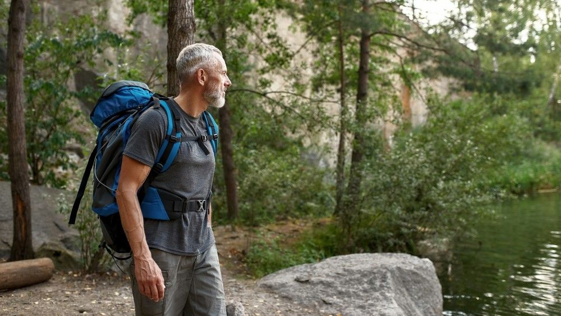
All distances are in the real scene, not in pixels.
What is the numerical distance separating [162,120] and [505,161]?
619 inches

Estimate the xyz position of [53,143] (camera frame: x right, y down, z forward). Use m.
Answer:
(-3.76, -0.25, 9.88)

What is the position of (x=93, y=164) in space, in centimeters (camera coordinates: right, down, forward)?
(-104, 4, 330)

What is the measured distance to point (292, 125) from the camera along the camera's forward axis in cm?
1093

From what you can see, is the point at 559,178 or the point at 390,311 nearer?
the point at 390,311

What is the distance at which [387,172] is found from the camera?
393 inches

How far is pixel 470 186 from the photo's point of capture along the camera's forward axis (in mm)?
10484

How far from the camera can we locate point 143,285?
2574mm

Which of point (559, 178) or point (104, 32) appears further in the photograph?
point (559, 178)

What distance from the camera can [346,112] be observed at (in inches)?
409

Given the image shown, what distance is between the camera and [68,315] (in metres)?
5.25

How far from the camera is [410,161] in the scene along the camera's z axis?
993 centimetres

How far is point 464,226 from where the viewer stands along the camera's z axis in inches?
440

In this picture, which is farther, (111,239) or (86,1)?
(86,1)

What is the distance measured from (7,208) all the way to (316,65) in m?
8.75

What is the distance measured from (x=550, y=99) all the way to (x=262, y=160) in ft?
119

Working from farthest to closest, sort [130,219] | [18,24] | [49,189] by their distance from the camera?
[49,189], [18,24], [130,219]

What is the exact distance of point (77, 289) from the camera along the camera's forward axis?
6.21 m

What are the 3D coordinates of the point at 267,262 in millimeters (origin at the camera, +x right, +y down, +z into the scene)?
(-184, 1513, 8664)

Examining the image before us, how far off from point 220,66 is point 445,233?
27.8 ft

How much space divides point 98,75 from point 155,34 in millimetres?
3825

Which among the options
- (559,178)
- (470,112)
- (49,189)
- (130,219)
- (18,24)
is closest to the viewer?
(130,219)

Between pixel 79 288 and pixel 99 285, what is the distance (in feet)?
0.80
